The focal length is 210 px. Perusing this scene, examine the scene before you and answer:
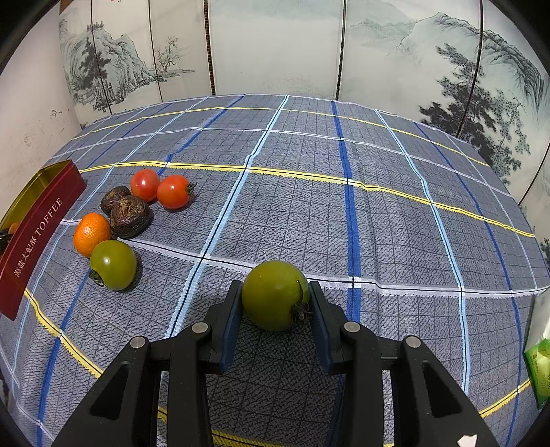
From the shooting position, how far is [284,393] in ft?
0.288

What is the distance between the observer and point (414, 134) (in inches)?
12.28

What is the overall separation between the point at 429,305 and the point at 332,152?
19.8 cm

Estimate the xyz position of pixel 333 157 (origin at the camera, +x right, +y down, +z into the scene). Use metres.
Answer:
(0.070, -0.088, 0.227)

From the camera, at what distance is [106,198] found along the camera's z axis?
16.0 cm

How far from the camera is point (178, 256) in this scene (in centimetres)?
14.3

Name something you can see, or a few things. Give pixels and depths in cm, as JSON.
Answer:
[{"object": "grey-blue checked cloth", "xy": [378, 224], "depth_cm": 16.2}, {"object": "green unripe tomato", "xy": [273, 294], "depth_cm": 9.4}]

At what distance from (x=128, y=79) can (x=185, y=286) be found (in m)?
1.431

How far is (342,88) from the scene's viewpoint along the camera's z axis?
0.612 meters

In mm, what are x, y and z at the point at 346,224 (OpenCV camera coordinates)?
(59, -7, 162)

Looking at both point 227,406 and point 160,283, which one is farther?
point 160,283

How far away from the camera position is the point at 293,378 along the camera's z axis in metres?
0.094

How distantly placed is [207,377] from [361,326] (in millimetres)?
85

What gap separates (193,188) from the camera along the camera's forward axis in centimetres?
17.1

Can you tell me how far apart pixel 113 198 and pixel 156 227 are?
6.0 cm

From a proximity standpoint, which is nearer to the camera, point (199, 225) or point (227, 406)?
point (227, 406)

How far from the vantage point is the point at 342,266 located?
0.137 meters

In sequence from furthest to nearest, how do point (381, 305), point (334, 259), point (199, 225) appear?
1. point (199, 225)
2. point (334, 259)
3. point (381, 305)
